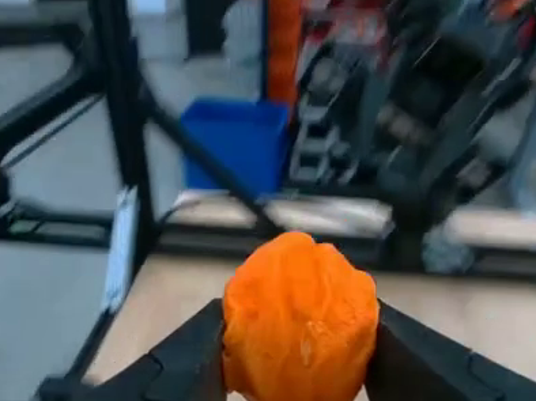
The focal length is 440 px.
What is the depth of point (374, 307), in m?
0.09
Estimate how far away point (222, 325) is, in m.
0.09
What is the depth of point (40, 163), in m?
2.69
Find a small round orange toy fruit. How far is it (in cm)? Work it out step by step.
Location: (302, 305)
Edges: (245, 397), (352, 265)
Apparent size = sqrt((352 - 245)^2 + (397 - 265)^2) = 170 px
Physical size: about 3.5 cm
Distance = focal length * physical size / apparent size = 440 * 3.5 / 170 = 9.1 cm
